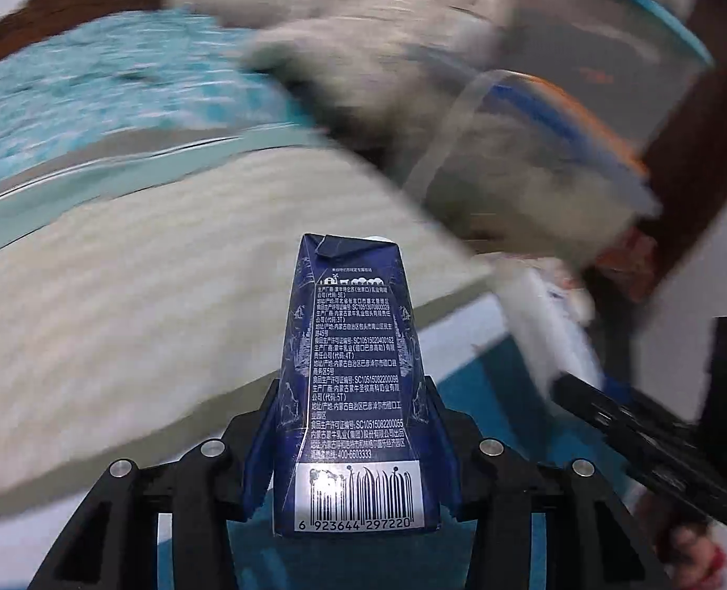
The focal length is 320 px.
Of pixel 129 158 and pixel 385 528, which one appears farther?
pixel 129 158

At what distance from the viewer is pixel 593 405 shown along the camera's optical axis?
0.134 meters

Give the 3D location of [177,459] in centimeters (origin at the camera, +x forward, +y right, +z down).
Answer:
(13.7, -10.1, 8.8)

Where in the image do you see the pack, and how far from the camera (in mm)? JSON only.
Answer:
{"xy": [551, 325], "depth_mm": 171}

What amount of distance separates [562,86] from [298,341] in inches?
21.52

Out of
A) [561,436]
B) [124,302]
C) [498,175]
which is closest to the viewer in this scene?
[124,302]

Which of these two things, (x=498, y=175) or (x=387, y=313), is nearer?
(x=387, y=313)

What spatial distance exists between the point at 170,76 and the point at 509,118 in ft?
2.706

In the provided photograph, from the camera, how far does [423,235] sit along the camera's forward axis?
0.351 metres

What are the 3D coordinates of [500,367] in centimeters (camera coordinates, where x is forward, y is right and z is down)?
(24.9, 11.5, 5.9)

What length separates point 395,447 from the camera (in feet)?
0.270

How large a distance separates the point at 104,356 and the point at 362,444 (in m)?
0.188

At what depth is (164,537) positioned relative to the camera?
0.105m

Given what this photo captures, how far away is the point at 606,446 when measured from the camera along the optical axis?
0.221 metres

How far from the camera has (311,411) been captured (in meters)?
0.087

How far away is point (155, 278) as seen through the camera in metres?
0.214

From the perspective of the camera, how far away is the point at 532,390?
0.791ft

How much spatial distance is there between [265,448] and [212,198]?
28.5 centimetres
